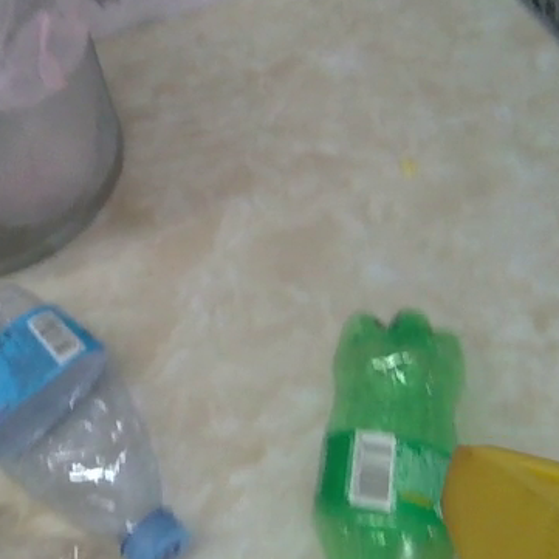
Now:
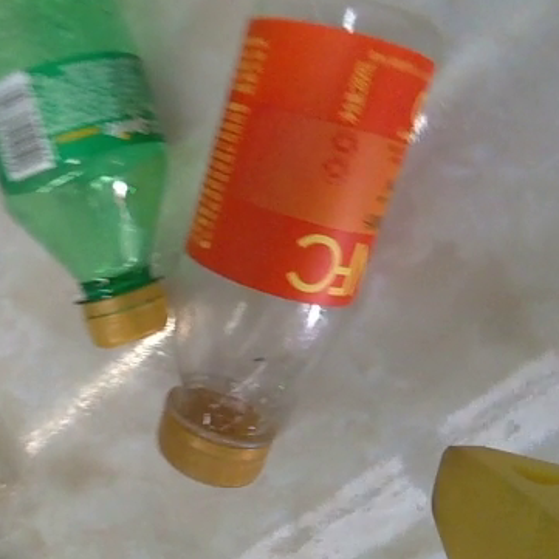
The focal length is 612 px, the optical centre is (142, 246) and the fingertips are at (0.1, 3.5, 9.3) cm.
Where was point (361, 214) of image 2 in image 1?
out of view
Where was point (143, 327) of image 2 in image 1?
out of view
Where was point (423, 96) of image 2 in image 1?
out of view
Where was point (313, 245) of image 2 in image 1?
out of view
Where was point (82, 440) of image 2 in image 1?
out of view
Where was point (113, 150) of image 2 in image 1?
[432, 524]
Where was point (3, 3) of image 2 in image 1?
[390, 387]
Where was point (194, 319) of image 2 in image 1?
out of view
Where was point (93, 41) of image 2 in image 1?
[440, 440]
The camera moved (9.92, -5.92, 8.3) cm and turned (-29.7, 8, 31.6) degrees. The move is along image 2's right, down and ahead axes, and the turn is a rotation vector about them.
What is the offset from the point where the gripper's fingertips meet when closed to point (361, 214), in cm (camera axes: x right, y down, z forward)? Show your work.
In image 1: out of view, so can't triangulate
Depth ≈ 17.4 cm
Right of the camera = (x - centre x) * depth / focal length = (361 - 142) * 17.4 / 612 = 6.2 cm
Down from the camera = (y - centre y) * depth / focal length = (214 - 246) * 17.4 / 612 = -0.9 cm
Offset = (right, down, depth) - fingertips = (6.2, -0.9, 17.4) - (0.1, 3.5, 9.3) = (6.1, -4.4, 8.1) cm
Would the fingertips close on that exact spot? no
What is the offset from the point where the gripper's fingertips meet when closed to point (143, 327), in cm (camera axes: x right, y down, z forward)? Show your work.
In image 1: out of view, so can't triangulate
Depth ≈ 20.8 cm
Right of the camera = (x - centre x) * depth / focal length = (143 - 142) * 20.8 / 612 = 0.0 cm
Down from the camera = (y - centre y) * depth / focal length = (327 - 246) * 20.8 / 612 = 2.8 cm
Offset = (right, down, depth) - fingertips = (0.0, 2.8, 20.8) - (0.1, 3.5, 9.3) = (-0.1, -0.7, 11.5) cm
Would the fingertips close on that exact spot? no
